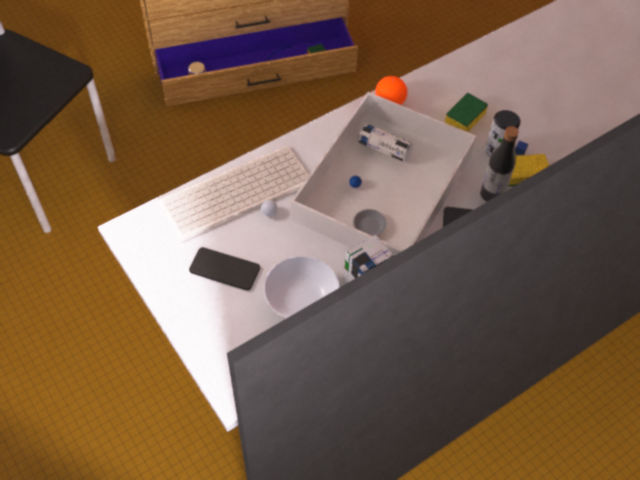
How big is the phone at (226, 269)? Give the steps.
True size ≈ 15.2 cm
Edges: (193, 259), (255, 278)
Size in the image = √((255 − 193)² + (278 − 259)²) = 65 px
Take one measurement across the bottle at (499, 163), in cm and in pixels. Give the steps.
True size ≈ 5.7 cm
Edges: (489, 160), (513, 168)
Size in the image = √((513 − 489)² + (168 − 160)²) = 25 px
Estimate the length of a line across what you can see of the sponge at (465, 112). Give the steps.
True size ≈ 7.5 cm
Edges: (456, 103), (476, 123)
Size in the image = √((476 − 456)² + (123 − 103)²) = 28 px
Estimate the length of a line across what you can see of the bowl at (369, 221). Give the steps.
True size ≈ 7.4 cm
Edges: (355, 215), (384, 227)
Size in the image = √((384 − 355)² + (227 − 215)²) = 31 px
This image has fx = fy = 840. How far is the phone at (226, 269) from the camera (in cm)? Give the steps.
Depth = focal length × true size / size in the image = 840 × 15.2 / 65 = 196.4 cm
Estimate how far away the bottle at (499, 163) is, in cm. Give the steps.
Depth = focal length × true size / size in the image = 840 × 5.7 / 25 = 191.5 cm
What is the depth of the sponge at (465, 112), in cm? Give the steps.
Depth = focal length × true size / size in the image = 840 × 7.5 / 28 = 225.0 cm
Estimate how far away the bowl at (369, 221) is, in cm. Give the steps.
Depth = focal length × true size / size in the image = 840 × 7.4 / 31 = 200.5 cm
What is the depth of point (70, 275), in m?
2.904
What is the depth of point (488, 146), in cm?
210.0
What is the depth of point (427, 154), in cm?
211.9
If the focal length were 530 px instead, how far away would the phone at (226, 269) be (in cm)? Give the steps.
Depth = focal length × true size / size in the image = 530 × 15.2 / 65 = 123.9 cm
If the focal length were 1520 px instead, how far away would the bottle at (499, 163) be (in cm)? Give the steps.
Depth = focal length × true size / size in the image = 1520 × 5.7 / 25 = 346.6 cm
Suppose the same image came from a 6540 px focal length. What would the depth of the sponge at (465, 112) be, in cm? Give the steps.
Depth = focal length × true size / size in the image = 6540 × 7.5 / 28 = 1751.8 cm
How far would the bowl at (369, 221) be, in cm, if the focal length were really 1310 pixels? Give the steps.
Depth = focal length × true size / size in the image = 1310 × 7.4 / 31 = 312.7 cm
